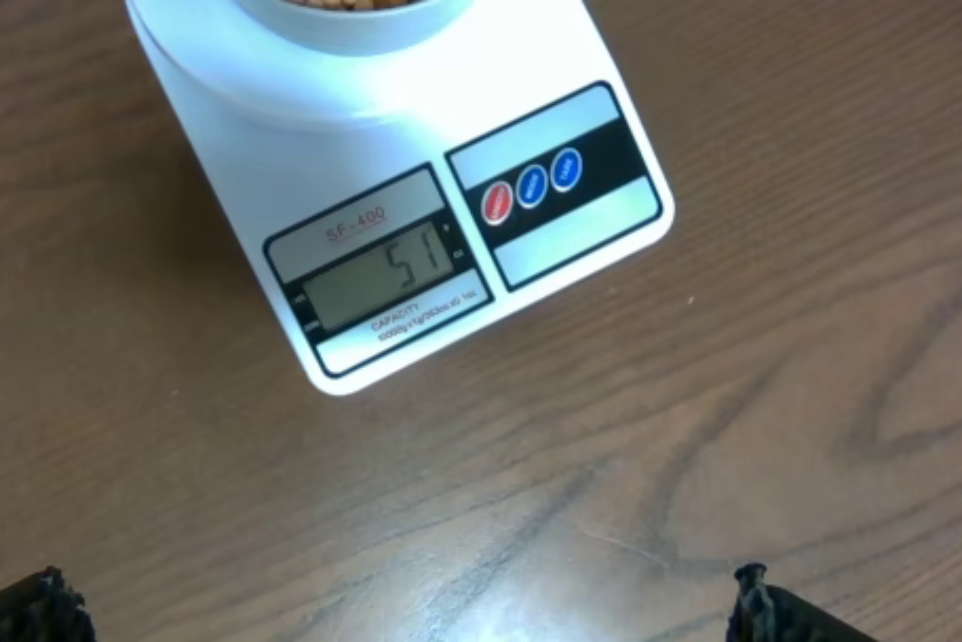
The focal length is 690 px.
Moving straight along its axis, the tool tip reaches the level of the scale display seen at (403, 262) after 17 centimeters.
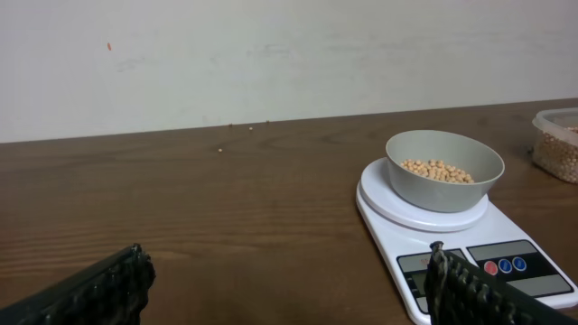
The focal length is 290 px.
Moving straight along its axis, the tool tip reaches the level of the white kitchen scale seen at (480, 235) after 17 centimeters.
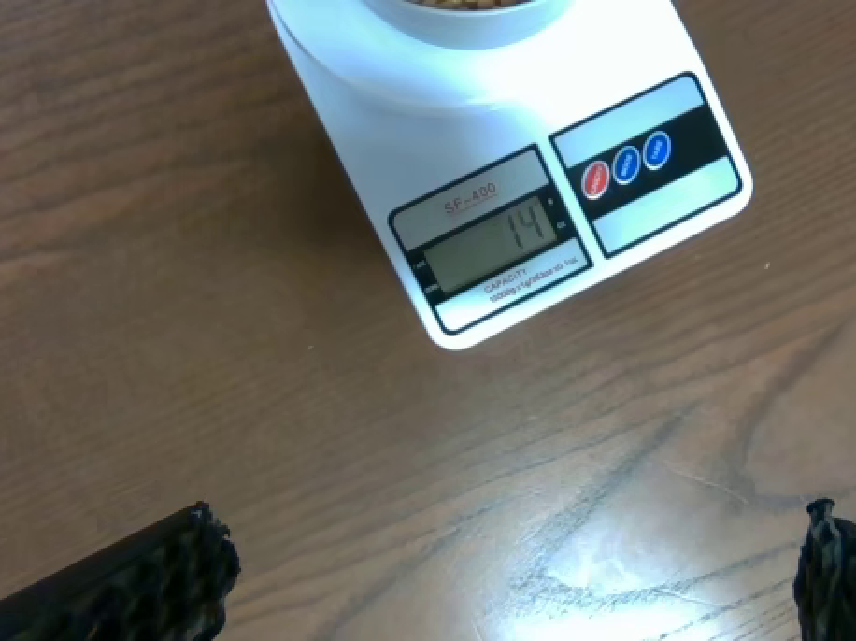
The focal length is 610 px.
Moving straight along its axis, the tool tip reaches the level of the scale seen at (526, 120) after 19 centimeters.
